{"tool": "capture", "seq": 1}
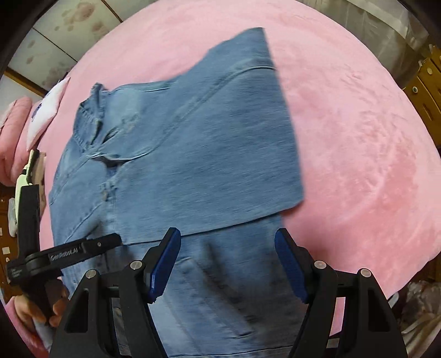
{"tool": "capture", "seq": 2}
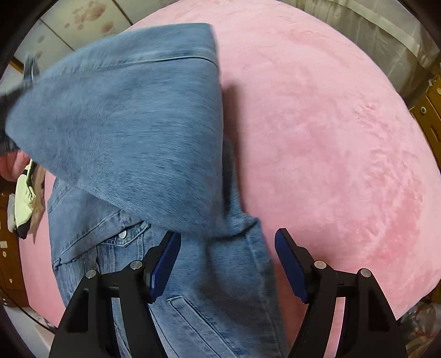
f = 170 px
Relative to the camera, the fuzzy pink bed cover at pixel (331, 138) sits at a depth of 17.2 cm.
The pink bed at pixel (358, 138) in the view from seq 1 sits 15.6 cm from the camera.
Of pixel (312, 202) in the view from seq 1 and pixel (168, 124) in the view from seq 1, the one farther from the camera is pixel (168, 124) in the view from seq 1.
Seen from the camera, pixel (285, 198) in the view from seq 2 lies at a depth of 16.9 cm.
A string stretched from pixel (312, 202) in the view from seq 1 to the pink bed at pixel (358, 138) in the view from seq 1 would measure 11.1 cm.
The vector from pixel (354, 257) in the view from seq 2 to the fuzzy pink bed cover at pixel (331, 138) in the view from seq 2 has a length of 14.8 cm.
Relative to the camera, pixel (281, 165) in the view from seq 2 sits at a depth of 17.8 cm.
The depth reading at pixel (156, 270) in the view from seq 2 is 7.4 cm.
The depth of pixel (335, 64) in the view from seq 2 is 19.8 cm.
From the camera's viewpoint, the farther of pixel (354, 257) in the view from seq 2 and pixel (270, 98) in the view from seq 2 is pixel (270, 98) in the view from seq 2.
